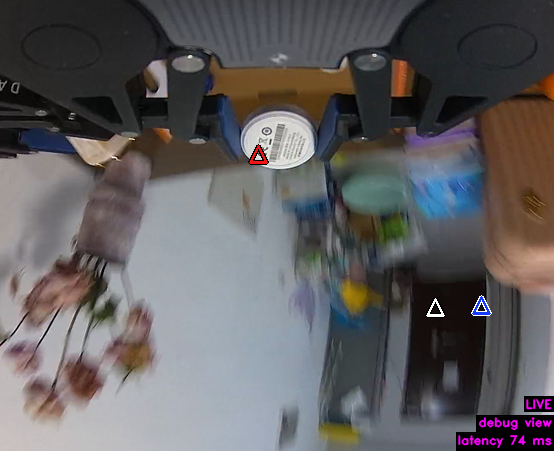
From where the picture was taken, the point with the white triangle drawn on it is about 395 cm away.
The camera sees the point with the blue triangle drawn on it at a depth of 364 cm.
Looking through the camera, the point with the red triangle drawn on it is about 14 cm away.
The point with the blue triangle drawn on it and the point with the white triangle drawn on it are 70 cm apart.
